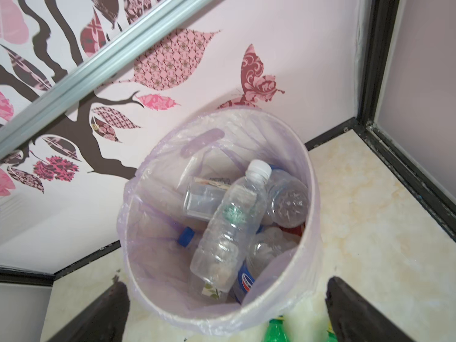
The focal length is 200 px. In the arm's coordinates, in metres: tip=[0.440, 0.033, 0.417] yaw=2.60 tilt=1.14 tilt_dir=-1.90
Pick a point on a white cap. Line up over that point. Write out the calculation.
White cap: pixel (258, 166)
Where the gripper would land: (313, 318)
Gap right in the image ≈ -0.006 m
Gap up in the image ≈ 0.156 m
Image right, in the arm's axes = (cos(yaw), sin(yaw)) = (cos(2.60), sin(2.60)) = (-0.857, 0.516)
Image up, in the arm's axes = (-sin(yaw), cos(yaw)) = (-0.516, -0.857)
Move = gap right × image right + gap up × image up = -0.006 × (-0.857, 0.516) + 0.156 × (-0.516, -0.857) = (-0.075, -0.137) m
Goal = tip + move = (0.440, 0.033) + (-0.075, -0.137) = (0.365, -0.104) m
Distance to move = √((-0.075)² + (-0.137)²) = 0.156 m
Lined up already (within 0.02 m)? 0.156 ≥ 0.02, so no
